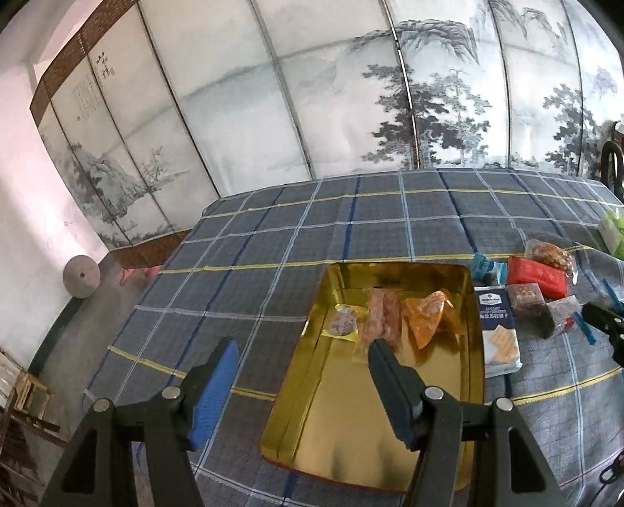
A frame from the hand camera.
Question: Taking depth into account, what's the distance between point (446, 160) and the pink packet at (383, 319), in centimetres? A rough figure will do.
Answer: 97 cm

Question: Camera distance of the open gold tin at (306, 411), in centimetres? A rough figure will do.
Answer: 22 cm

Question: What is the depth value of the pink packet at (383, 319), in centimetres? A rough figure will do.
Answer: 27 cm

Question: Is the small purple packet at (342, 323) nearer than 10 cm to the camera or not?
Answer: Nope

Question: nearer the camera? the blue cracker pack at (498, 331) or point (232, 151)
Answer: The blue cracker pack at (498, 331)

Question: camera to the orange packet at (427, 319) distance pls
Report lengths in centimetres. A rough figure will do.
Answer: 24 cm

